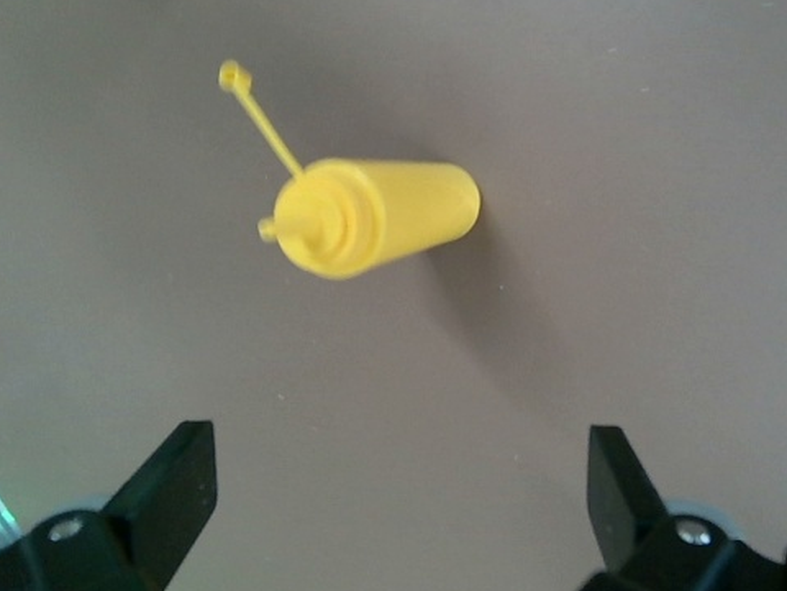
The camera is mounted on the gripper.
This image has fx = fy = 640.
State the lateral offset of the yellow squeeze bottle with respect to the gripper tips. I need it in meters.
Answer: 0.03 left
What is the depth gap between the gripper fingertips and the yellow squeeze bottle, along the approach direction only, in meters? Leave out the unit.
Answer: 0.08
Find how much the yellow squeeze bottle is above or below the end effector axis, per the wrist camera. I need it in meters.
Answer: 0.05 up
